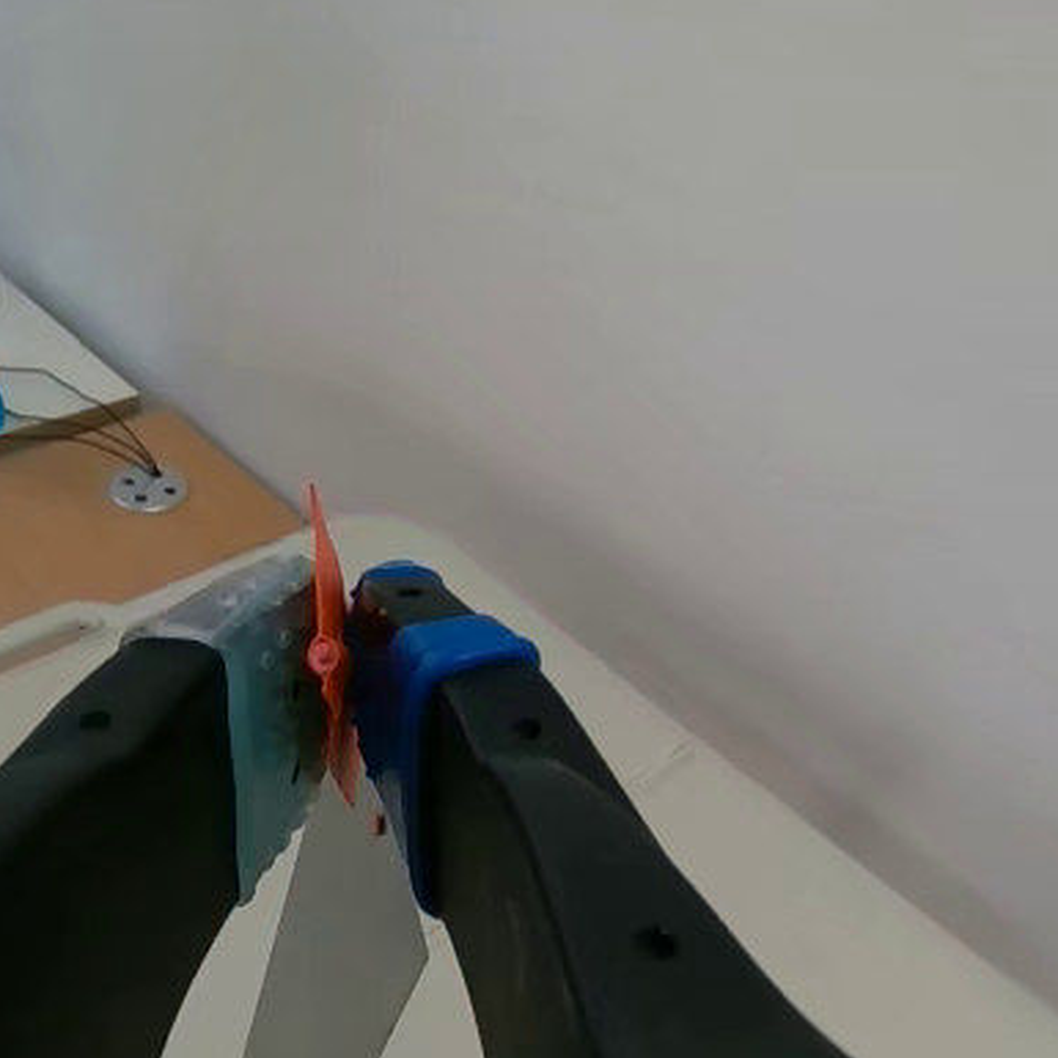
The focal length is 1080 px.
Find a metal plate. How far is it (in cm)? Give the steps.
Pixel: (141, 493)
Endpoints: (111, 489), (188, 489)
Apparent size = 188 - 111 = 77 px
Real size ~ 7.4 cm
Depth = focal length * real size / apparent size = 1080 * 7.4 / 77 = 103.8 cm
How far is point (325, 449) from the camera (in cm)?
99.4
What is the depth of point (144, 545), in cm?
98.6
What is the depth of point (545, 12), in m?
0.663
